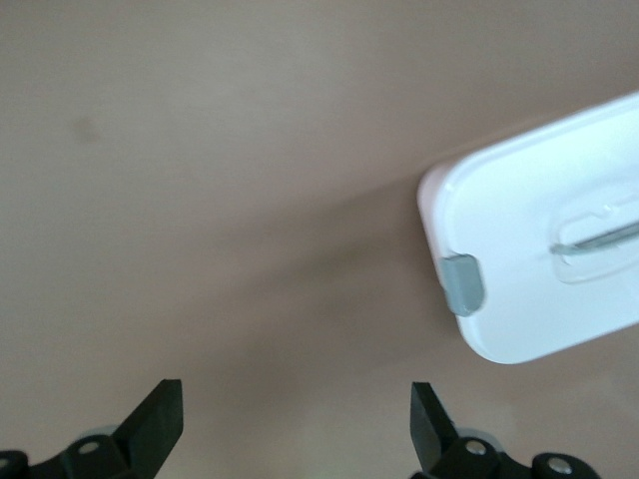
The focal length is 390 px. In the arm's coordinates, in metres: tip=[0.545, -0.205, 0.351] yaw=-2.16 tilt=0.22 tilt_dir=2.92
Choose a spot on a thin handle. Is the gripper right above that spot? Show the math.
Thin handle: at (611, 239)
Where the gripper would land: (292, 214)
Error right in the picture ≈ 0.324 m
Error up in the picture ≈ -0.006 m
Picture right, in the arm's axes = (cos(yaw), sin(yaw)) = (cos(-2.16), sin(-2.16)) = (-0.556, -0.831)
Picture up, in the arm's axes = (-sin(yaw), cos(yaw)) = (0.831, -0.556)
Move = error right * picture right + error up * picture up = 0.324 * (-0.556, -0.831) + (-0.006) * (0.831, -0.556) = (-0.185, -0.266) m
Target = tip + move = (0.545, -0.205) + (-0.185, -0.266) = (0.360, -0.471) m
Length of the move = sqrt((-0.185)^2 + (-0.266)^2) = 0.324 m
Lined up (within 0.02 m)? 0.324 >= 0.02, so no
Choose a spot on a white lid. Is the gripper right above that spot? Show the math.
White lid: at (531, 219)
Where the gripper would land: (292, 214)
Error right in the picture ≈ 0.235 m
Error up in the picture ≈ 0.017 m
Picture right, in the arm's axes = (cos(yaw), sin(yaw)) = (cos(-2.16), sin(-2.16)) = (-0.556, -0.831)
Picture up, in the arm's axes = (-sin(yaw), cos(yaw)) = (0.831, -0.556)
Move = error right * picture right + error up * picture up = 0.235 * (-0.556, -0.831) + 0.017 * (0.831, -0.556) = (-0.117, -0.205) m
Target = tip + move = (0.545, -0.205) + (-0.117, -0.205) = (0.428, -0.410) m
Length of the move = sqrt((-0.117)^2 + (-0.205)^2) = 0.236 m
Lined up (within 0.02 m)? 0.236 >= 0.02, so no
